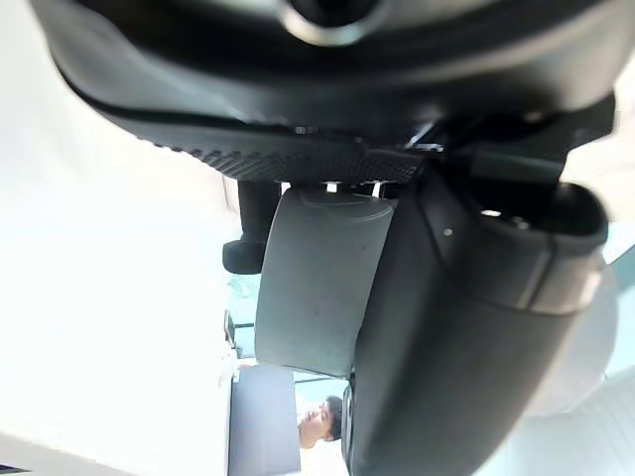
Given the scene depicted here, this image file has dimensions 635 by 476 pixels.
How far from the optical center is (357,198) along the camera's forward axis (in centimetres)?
9.7

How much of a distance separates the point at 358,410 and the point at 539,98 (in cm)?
7.9

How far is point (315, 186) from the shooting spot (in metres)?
0.099

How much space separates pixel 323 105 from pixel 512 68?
1.09 inches

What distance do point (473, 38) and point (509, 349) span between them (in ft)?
0.157

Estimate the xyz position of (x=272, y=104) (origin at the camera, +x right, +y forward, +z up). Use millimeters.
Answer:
(-10, 49, 25)

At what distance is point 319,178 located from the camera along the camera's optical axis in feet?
0.272

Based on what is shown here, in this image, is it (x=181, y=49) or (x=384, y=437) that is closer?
(x=181, y=49)

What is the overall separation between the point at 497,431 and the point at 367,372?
0.030 meters

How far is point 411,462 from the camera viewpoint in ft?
0.224

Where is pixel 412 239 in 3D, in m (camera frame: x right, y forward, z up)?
(0.017, 0.060, 0.003)

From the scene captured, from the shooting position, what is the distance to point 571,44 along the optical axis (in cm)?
3.9

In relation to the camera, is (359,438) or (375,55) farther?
(359,438)

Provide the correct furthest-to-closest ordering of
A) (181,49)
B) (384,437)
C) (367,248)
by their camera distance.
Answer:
(367,248), (384,437), (181,49)

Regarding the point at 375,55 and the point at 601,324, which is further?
the point at 601,324

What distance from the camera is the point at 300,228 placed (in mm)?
91

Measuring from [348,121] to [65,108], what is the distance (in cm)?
19.8

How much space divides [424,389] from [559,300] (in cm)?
2.9

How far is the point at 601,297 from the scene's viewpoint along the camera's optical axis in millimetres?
83

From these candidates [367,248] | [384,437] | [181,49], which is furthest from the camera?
[367,248]

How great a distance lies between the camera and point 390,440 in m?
0.068

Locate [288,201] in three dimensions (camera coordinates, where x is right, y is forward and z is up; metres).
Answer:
(-0.014, 0.095, 0.017)

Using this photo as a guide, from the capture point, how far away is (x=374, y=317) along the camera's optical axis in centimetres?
7.6
